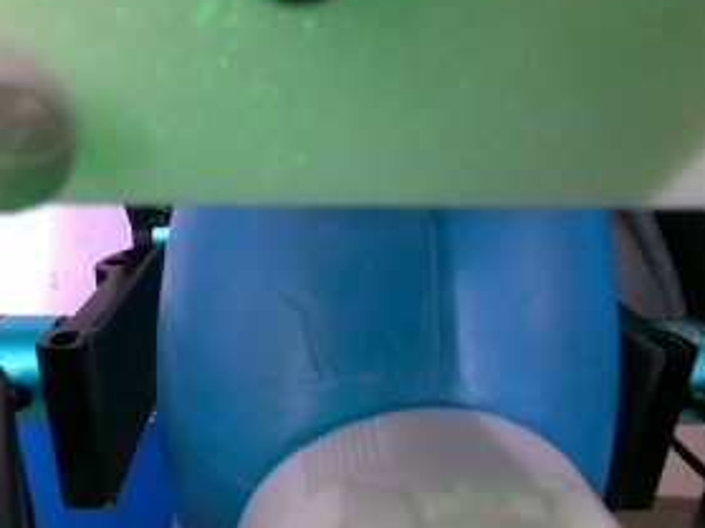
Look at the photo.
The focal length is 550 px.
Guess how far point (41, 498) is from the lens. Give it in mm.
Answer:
220 millimeters.
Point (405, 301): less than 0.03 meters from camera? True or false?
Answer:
False.
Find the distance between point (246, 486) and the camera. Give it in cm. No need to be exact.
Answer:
6 centimeters.
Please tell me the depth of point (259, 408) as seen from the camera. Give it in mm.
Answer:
60 millimeters.
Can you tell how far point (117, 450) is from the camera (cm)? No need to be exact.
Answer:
8 centimeters.
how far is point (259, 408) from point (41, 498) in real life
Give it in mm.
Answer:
219 millimeters.
